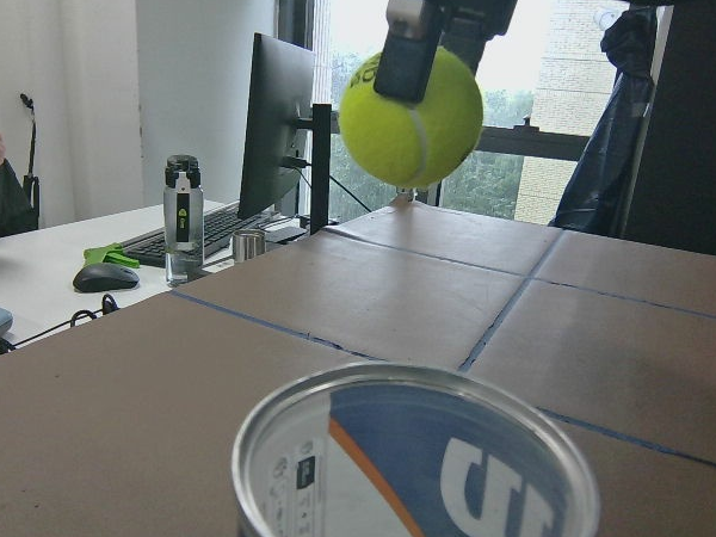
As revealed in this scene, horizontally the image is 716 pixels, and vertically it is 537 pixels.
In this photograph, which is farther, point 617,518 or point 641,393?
point 641,393

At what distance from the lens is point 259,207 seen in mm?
1135

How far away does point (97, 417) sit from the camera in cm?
47.0

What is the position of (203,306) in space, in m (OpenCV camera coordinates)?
(-0.199, 0.048, 0.712)

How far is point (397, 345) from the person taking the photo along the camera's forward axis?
25.51 inches

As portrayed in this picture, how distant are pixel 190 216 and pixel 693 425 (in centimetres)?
82.8

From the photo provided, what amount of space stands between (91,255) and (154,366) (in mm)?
683

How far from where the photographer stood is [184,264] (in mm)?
1037

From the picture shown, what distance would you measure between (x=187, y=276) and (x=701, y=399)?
2.722 feet

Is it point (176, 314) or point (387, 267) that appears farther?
point (387, 267)

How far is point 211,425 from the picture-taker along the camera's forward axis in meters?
0.471

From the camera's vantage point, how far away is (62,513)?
36.5cm

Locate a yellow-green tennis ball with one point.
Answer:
(412,115)

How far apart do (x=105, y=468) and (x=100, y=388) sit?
0.120 m

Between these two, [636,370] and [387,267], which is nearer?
[636,370]

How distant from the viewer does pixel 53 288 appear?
3.271 ft

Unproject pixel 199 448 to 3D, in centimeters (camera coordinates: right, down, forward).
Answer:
(-12.6, 14.3, 44.1)

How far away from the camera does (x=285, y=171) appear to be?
1.268 meters
